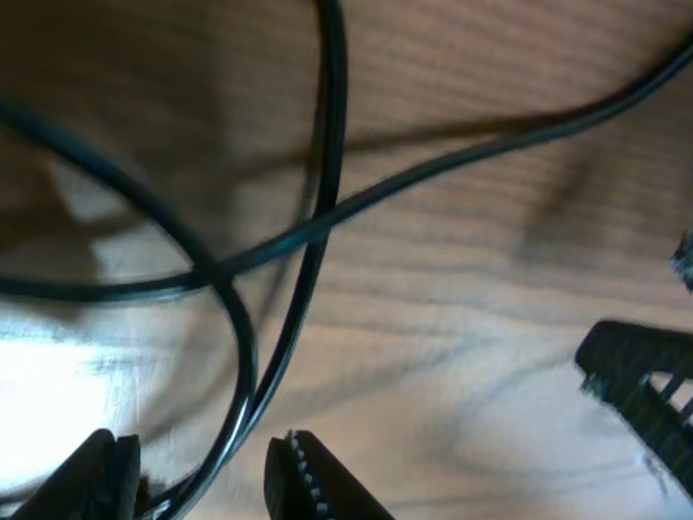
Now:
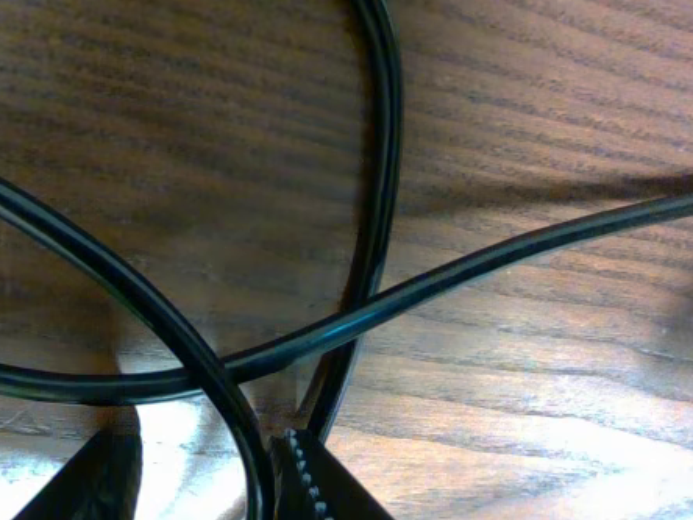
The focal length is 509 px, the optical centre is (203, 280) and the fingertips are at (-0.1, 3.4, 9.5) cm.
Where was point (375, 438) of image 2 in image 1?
[317, 328]
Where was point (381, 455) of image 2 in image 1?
[321, 342]
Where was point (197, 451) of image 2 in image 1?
[183, 345]
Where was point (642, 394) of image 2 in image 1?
[506, 283]
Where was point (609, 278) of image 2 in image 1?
[484, 195]
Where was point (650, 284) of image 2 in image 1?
[512, 199]
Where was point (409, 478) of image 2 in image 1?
[343, 360]
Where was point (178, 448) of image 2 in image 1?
[167, 345]
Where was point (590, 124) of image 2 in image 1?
[472, 77]
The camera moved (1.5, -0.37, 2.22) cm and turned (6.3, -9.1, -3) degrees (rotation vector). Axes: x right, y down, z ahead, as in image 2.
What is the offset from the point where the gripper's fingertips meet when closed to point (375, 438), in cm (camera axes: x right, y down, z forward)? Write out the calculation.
Same point in image 1: (317, 328)
Lens distortion: small
With the camera's turn undone = (317, 328) rotated by (-6.3, 9.1, 3) degrees = (404, 398)
Shift in y = 398 - 438 = -40 px
Pixels from centre = 398 - 280 = 118 px
Depth = (focal length * move down - pixels from centre * move ahead) / shift = (509 * (-0.37) - 118 * 2.22) / (-40) = (-188.33 - 261.96) / (-40) = -450.29 / (-40) = 11.3 cm
Right of the camera = (x - centre x) * depth / focal length = (375 - 203) * 11.3 / 509 = 3.8 cm
Down from the camera = (y - centre y) * depth / focal length = (438 - 280) * 11.3 / 509 = 3.5 cm
From the fingertips = (right, down, depth) - fingertips = (3.8, 3.5, 11.3) - (-0.1, 3.4, 9.5) = (3.9, 0.1, 1.8) cm
Between the fingers? maybe
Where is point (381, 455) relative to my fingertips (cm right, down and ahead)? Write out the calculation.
Same point in image 1: (321, 342)
Lens distortion: small
With the camera's turn undone = (321, 342) rotated by (-6.3, 9.1, 3) degrees = (409, 414)
Shift in y = 414 - 455 = -41 px
Pixels from centre = 414 - 280 = 134 px
Depth = (focal length * move down - pixels from centre * move ahead) / shift = (509 * (-0.37) - 134 * 2.22) / (-41) = (-188.33 - 297.48) / (-41) = -485.81 / (-41) = 11.8 cm
Right of the camera = (x - centre x) * depth / focal length = (381 - 203) * 11.8 / 509 = 4.1 cm
Down from the camera = (y - centre y) * depth / focal length = (455 - 280) * 11.8 / 509 = 4.1 cm
From the fingertips = (right, down, depth) - fingertips = (4.1, 4.1, 11.8) - (-0.1, 3.4, 9.5) = (4.2, 0.7, 2.3) cm
Between the fingers? no
